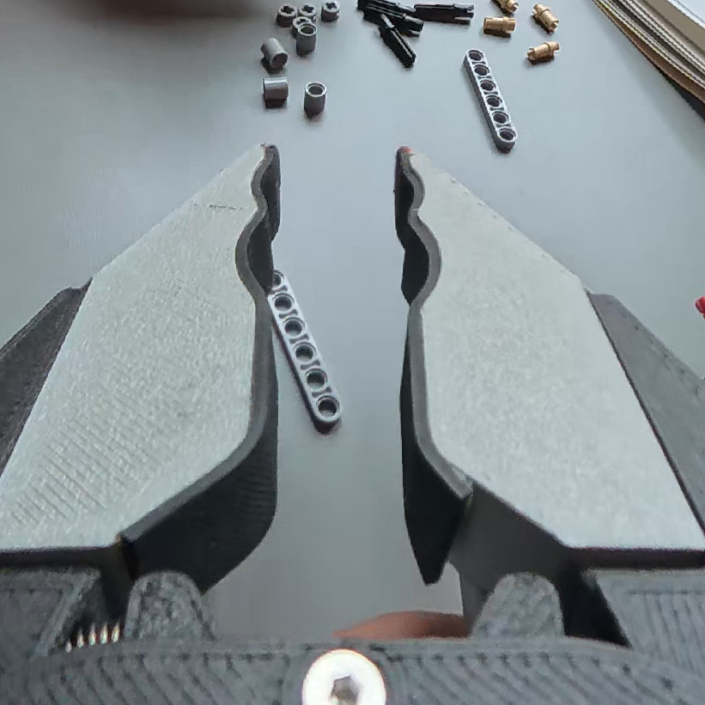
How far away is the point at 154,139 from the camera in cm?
21.4

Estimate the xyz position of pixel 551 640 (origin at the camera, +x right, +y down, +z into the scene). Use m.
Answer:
(0.016, 0.022, 0.061)

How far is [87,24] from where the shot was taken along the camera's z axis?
9.14 inches

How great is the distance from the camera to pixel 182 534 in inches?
2.78

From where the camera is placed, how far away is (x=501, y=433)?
0.078 m

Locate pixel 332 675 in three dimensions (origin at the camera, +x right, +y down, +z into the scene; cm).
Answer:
(-0.2, 2.3, 5.8)

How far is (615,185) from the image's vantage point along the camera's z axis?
0.755 feet

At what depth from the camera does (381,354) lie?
19.3 centimetres

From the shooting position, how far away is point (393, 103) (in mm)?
235

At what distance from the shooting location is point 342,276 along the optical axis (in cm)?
20.2

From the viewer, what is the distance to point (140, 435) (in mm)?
77
